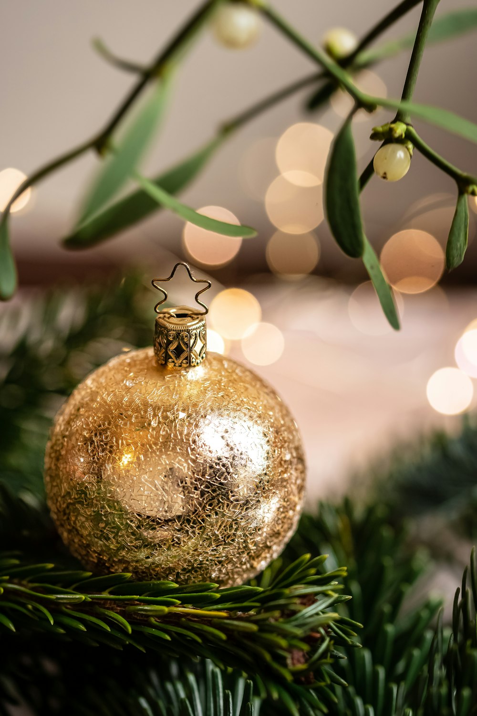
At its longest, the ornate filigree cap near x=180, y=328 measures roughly 26 mm.
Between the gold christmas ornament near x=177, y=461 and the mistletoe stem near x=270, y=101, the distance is 102 mm.
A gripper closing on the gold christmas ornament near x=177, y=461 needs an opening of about 62 mm.
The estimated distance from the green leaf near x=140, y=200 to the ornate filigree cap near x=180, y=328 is 32 mm.
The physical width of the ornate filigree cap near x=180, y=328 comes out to 12 mm.
